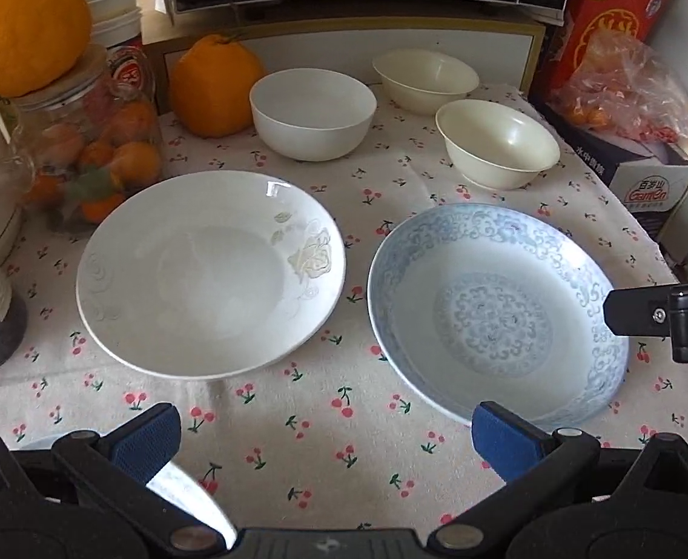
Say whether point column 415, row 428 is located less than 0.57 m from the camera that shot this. yep
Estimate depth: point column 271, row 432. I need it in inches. 9.3 in
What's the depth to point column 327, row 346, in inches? 10.8 in
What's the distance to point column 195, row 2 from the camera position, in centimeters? 34.5 cm
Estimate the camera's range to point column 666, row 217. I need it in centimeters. 72.6 cm
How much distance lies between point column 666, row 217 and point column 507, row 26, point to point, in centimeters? 52.5 cm
